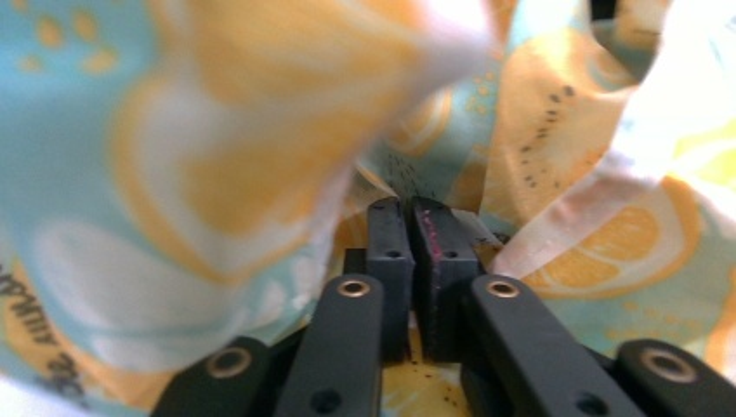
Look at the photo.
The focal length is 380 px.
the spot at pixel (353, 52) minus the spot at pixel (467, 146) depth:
-0.04 m
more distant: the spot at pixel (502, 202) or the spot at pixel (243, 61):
the spot at pixel (502, 202)
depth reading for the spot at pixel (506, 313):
0.07 m
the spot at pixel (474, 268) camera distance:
0.08 m
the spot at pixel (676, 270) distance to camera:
0.08 m
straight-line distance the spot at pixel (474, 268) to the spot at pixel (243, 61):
0.06 m
